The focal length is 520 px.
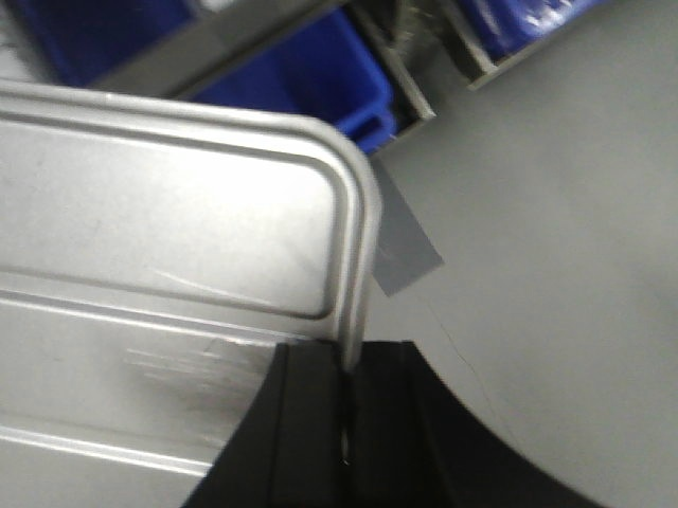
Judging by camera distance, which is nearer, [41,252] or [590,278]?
[41,252]

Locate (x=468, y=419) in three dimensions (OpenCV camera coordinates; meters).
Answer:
(0.020, 0.029, 0.083)

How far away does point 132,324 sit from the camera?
129mm

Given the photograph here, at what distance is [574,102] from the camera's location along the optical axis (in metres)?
1.051

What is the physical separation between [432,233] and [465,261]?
3.53 inches

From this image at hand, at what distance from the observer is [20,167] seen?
124 millimetres

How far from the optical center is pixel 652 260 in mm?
1075

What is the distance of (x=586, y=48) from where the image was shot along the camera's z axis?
115.1 cm

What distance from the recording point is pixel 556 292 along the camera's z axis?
3.362 ft

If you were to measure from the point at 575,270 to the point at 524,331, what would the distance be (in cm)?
15.6

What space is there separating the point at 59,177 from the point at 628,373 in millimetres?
1161

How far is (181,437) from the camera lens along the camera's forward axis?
141 millimetres

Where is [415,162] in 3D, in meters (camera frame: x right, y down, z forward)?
(0.164, -0.158, 1.111)

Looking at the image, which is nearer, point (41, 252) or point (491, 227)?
point (41, 252)

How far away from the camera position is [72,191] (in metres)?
0.123

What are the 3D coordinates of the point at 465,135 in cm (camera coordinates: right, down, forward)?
(25.8, -20.5, 106.4)

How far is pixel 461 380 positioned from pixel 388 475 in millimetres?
1061

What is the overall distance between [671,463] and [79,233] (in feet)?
3.523

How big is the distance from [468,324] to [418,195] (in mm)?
284

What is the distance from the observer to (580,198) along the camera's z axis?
1.054 metres

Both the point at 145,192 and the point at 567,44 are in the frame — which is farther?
the point at 567,44
